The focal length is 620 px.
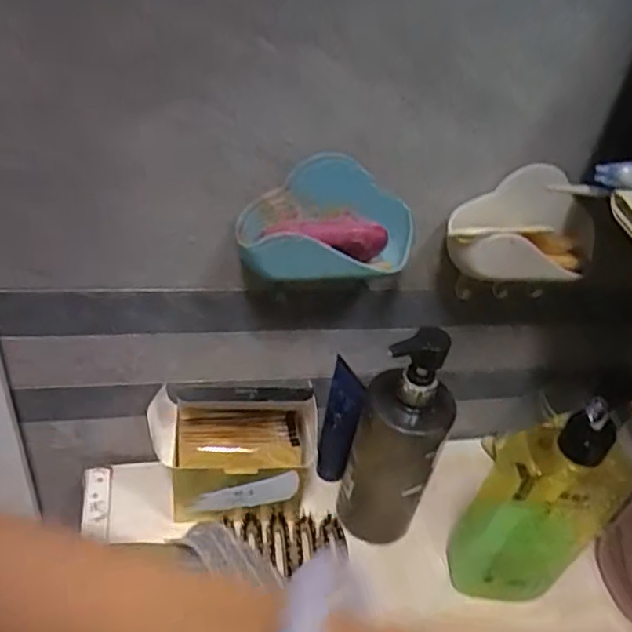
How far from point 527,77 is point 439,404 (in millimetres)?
230

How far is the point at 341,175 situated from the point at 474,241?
0.338 feet

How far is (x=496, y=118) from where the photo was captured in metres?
0.43

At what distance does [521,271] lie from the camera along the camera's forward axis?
45.5 cm

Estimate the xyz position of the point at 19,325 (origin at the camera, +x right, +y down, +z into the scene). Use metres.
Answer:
(-0.214, 0.007, 0.446)

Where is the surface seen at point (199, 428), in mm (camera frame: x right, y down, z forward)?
(-98, 95, 523)

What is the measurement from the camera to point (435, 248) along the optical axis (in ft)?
1.57

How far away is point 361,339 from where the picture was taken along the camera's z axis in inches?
20.59

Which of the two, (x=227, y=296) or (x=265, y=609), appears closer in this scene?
(x=265, y=609)

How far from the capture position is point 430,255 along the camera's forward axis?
481mm

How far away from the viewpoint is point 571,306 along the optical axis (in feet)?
1.79

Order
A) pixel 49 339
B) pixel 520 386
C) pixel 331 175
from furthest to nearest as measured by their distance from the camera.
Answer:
pixel 520 386
pixel 49 339
pixel 331 175

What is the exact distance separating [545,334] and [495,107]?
0.740ft

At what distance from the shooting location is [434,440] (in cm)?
44.0

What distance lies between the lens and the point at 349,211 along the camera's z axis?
43.1cm

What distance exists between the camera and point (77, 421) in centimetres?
52.2

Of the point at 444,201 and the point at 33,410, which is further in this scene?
the point at 33,410

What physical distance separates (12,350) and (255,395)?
0.601ft

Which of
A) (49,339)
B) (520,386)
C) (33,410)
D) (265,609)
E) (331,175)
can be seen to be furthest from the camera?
(520,386)

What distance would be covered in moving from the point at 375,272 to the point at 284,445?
0.593ft

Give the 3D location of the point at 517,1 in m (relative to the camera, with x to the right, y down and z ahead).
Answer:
(0.120, -0.187, 0.367)

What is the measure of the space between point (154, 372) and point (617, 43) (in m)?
0.41

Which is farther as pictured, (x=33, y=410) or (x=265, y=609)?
(x=33, y=410)
